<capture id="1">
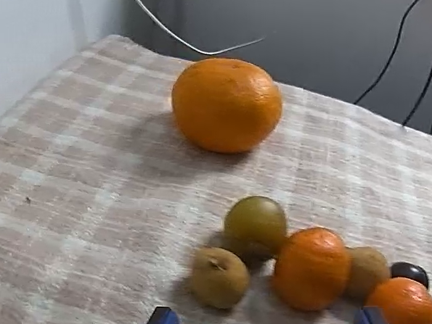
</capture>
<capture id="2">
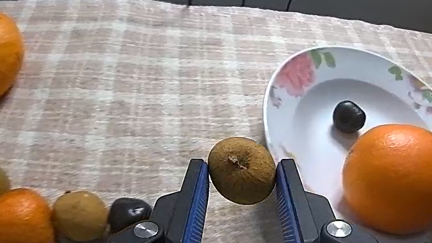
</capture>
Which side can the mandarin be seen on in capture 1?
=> Right
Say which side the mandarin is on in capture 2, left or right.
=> Left
